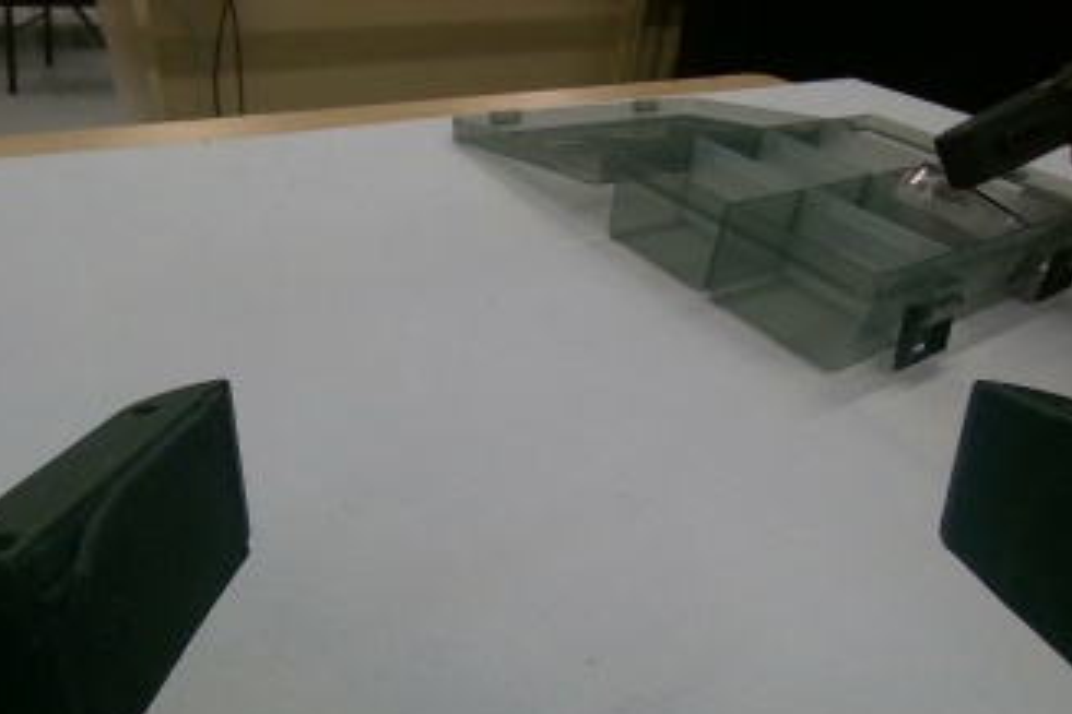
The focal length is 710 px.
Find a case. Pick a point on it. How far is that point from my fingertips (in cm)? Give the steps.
Where the fingertips would meet: pixel (581, 405), depth ≈ 11.2 cm
Case: pixel (762, 171), depth ≈ 30.5 cm
Ahead = object depth - fingertip depth = 30.5 - 11.2 = 19.3 cm
Right of the fingertips ≈ 9.5 cm
Down from the fingertips ≈ -9.7 cm
Distance = √(ahead² + right² + down²) = √(19.3² + 9.5² + (-9.7)²) = 23.6 cm
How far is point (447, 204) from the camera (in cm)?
34.2
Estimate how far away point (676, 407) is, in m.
0.231
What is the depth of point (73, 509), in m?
0.061
